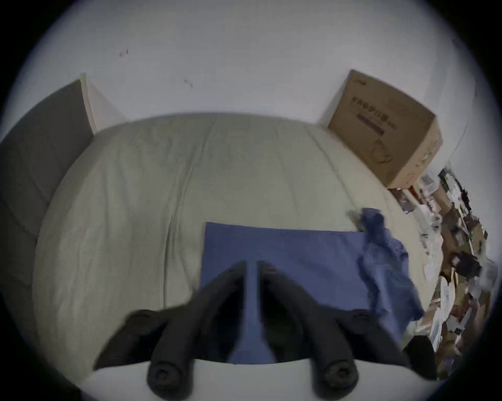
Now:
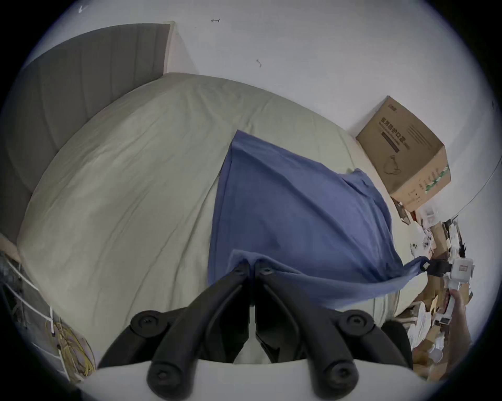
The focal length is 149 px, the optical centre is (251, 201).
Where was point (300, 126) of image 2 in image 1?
[258, 154]
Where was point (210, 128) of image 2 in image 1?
[133, 238]
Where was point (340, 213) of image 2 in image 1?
[341, 291]
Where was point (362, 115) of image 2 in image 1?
[328, 100]
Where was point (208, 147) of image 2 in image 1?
[138, 281]
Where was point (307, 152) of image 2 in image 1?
[277, 206]
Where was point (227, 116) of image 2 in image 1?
[152, 195]
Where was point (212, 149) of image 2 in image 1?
[144, 282]
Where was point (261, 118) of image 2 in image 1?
[199, 174]
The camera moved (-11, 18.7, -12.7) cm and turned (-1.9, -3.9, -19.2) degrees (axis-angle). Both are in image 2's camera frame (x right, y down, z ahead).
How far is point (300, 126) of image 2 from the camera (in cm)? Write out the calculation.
Match in image 1: (258, 154)
Lens distortion: too large to triangulate
Estimated depth ≈ 57.9 cm
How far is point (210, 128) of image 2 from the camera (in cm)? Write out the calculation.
Match in image 1: (133, 238)
Lens distortion: too large to triangulate
Estimated depth ≈ 36.7 cm
